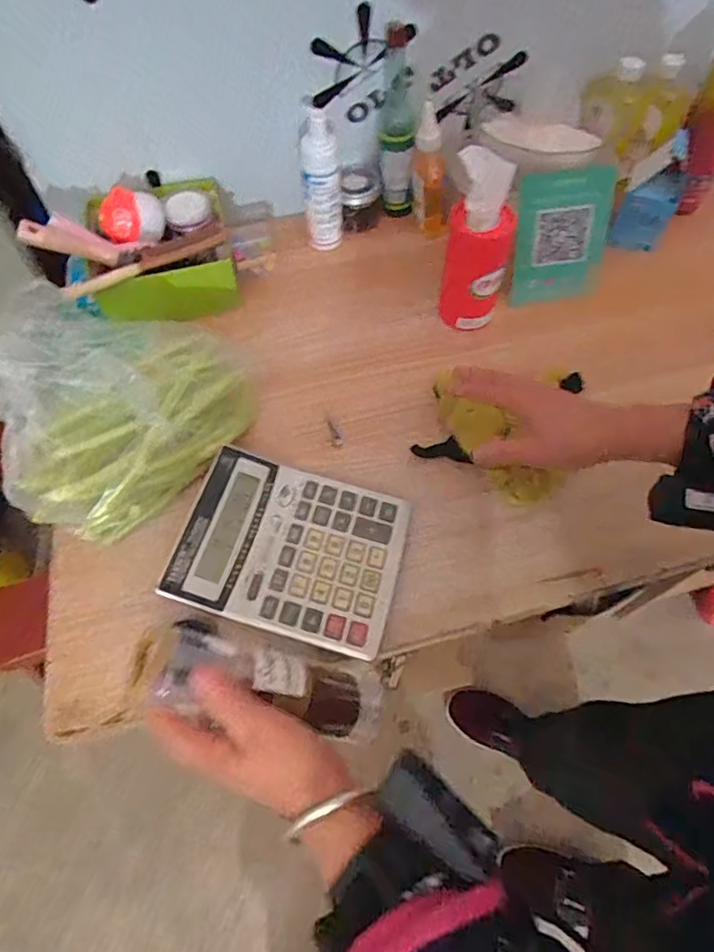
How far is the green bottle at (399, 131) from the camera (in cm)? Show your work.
Endpoints: (402, 23), (392, 216)
True size ≈ 25.3 cm
Apparent size = √((402 - 392)² + (216 - 23)²) = 193 px
Focal length ≈ 560 px
Distance = focal length × true size / apparent size = 560 × 25.3 / 193 = 73.4 cm
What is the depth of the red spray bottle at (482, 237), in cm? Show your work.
Endpoints: (492, 151), (467, 331)
True size ≈ 20.4 cm
Apparent size = √((492 - 467)² + (331 - 151)²) = 182 px
Distance = focal length × true size / apparent size = 560 × 20.4 / 182 = 62.8 cm
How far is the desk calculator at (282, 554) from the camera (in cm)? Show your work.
Endpoints: (187, 520), (397, 585)
True size ≈ 20.5 cm
Apparent size = √((397 - 187)² + (585 - 520)²) = 220 px
Distance = focal length × true size / apparent size = 560 × 20.5 / 220 = 52.2 cm
